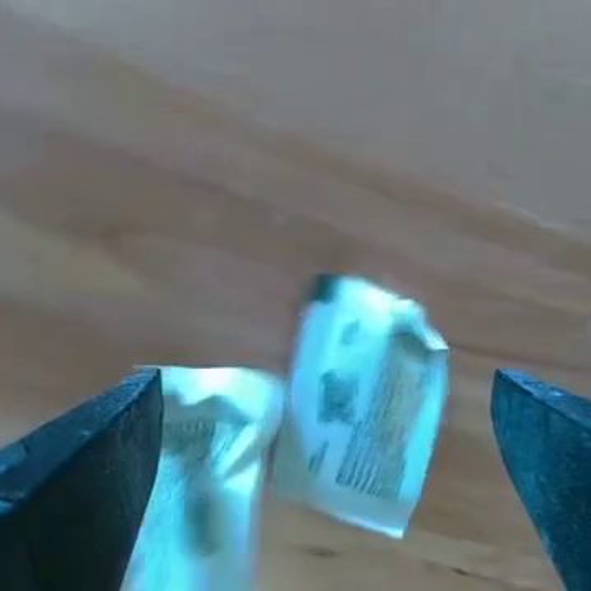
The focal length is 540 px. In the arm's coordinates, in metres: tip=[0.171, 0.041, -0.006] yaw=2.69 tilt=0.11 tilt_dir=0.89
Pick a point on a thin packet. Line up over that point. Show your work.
Thin packet: pixel (369, 367)
Spot straight below the gripper: (335, 366)
Gap right in the picture ≈ 0.007 m
Gap up in the picture ≈ -0.001 m
Picture right, in the arm's axes = (cos(yaw), sin(yaw)) = (cos(2.69), sin(2.69)) = (-0.900, 0.436)
Picture up, in the arm's axes = (-sin(yaw), cos(yaw)) = (-0.436, -0.900)
Move = gap right * picture right + gap up * picture up = 0.007 * (-0.900, 0.436) + (-0.001) * (-0.436, -0.900) = (-0.006, 0.004) m
Goal = tip + move = (0.171, 0.041) + (-0.006, 0.004) = (0.165, 0.045) m
Distance to move = sqrt((-0.006)^2 + 0.004^2) = 0.007 m
Lined up before moving (within 0.02 m)? 0.007 < 0.02, so yes
